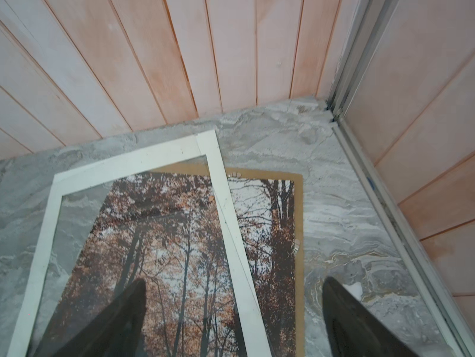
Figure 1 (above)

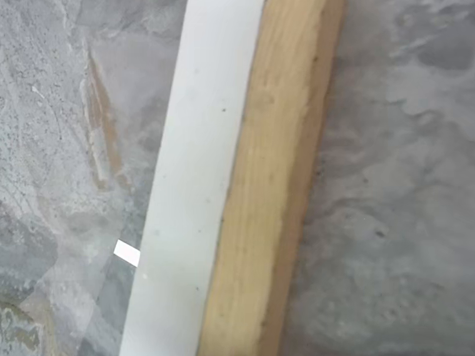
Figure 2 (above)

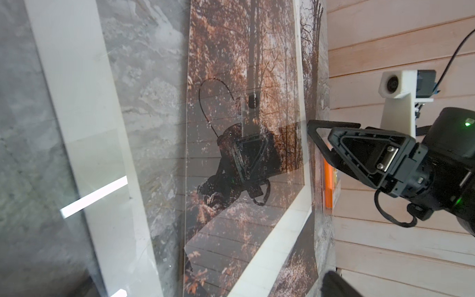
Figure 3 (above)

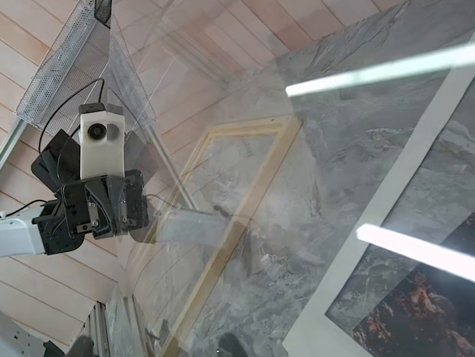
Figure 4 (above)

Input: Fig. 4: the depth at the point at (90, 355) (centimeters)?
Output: approx. 7.8 cm
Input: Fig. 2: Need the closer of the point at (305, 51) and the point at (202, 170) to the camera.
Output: the point at (305, 51)
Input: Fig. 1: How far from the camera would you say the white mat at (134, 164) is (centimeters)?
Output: approx. 35.0 cm
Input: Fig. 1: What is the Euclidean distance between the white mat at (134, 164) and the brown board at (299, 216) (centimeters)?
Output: approx. 28.8 cm
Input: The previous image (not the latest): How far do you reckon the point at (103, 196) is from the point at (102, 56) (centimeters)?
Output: approx. 5.5 cm
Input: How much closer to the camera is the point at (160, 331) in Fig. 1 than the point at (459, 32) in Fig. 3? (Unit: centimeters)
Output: 22.7 cm
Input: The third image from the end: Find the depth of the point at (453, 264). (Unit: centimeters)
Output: approx. 11.7 cm
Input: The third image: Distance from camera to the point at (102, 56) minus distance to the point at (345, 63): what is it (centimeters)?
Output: approx. -45.3 cm
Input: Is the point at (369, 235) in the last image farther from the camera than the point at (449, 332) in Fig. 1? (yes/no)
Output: yes
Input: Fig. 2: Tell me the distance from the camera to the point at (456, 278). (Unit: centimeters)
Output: approx. 11.7 cm
